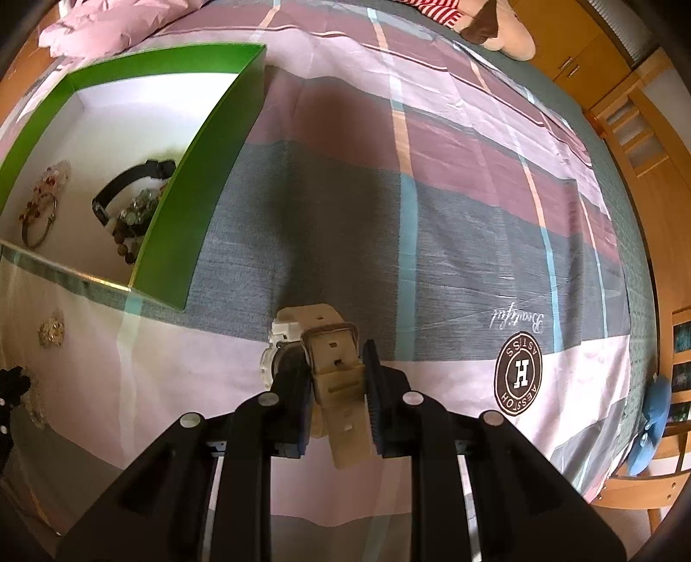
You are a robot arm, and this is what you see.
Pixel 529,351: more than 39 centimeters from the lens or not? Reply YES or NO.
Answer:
NO.
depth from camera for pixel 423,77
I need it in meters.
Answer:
0.289 meters.
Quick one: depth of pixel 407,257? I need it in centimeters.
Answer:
20.3 centimeters.
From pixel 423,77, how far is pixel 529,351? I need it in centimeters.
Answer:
38.1 centimeters.
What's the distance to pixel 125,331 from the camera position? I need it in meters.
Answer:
0.140 meters.
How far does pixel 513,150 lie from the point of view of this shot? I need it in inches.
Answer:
11.5 inches.
